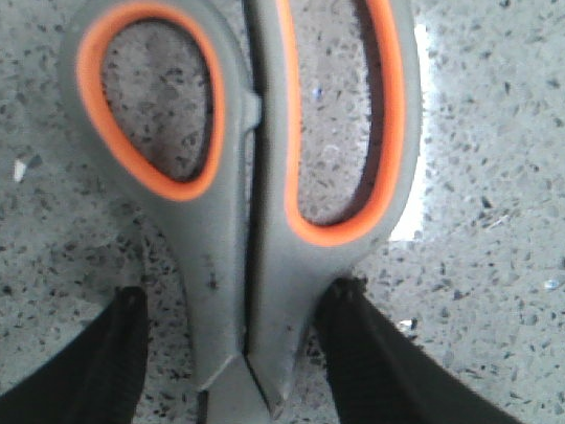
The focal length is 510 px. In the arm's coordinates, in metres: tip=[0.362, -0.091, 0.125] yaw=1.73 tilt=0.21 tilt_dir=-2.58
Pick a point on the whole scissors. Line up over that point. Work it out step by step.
Whole scissors: pixel (285, 265)
Spot straight below the gripper: (241, 320)
Gap right in the image: about 0.009 m
Gap up in the image: about 0.014 m
Image right, in the arm's axes = (cos(yaw), sin(yaw)) = (cos(1.73), sin(1.73)) = (-0.159, 0.987)
Image up, in the arm's axes = (-sin(yaw), cos(yaw)) = (-0.987, -0.159)
Move = gap right * image right + gap up * image up = 0.009 * (-0.159, 0.987) + 0.014 * (-0.987, -0.159) = (-0.015, 0.007) m
New position = tip + move = (0.362, -0.091) + (-0.015, 0.007) = (0.347, -0.084) m
Distance to move = sqrt((-0.015)^2 + 0.007^2) = 0.017 m
Lined up already (within 0.02 m)? 0.017 < 0.02, so yes
